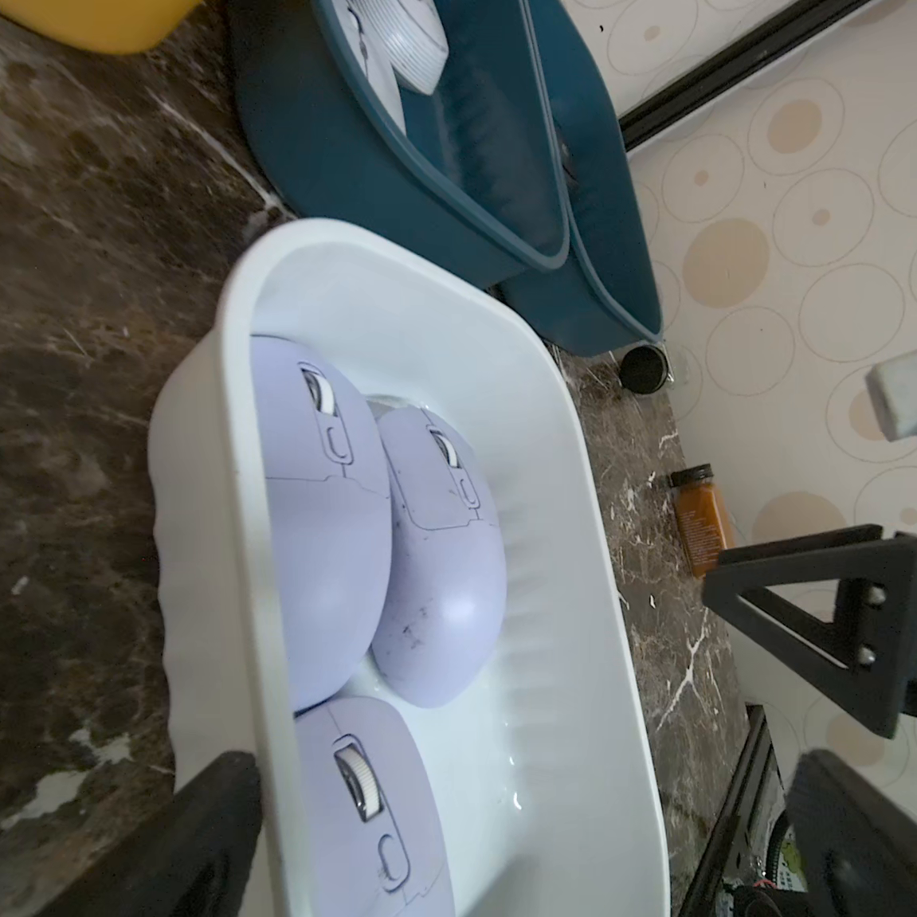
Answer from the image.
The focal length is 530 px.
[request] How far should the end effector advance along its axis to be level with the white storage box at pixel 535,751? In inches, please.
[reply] 3.8 in
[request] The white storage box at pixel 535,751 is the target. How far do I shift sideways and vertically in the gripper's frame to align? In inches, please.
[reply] right by 0.3 in, then down by 4.7 in
